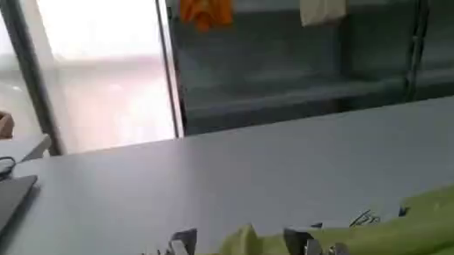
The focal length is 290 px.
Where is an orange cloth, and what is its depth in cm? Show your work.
Pixel: (203, 16)
Edges: (180, 15), (231, 15)
Size in pixels = 231 - 180 = 51 px
Real size ~ 17.9 cm
Depth = focal length * real size / size in pixels = 290 * 17.9 / 51 = 101.8 cm
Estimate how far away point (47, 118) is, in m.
1.571
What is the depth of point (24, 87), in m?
1.515
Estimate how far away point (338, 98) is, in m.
1.624
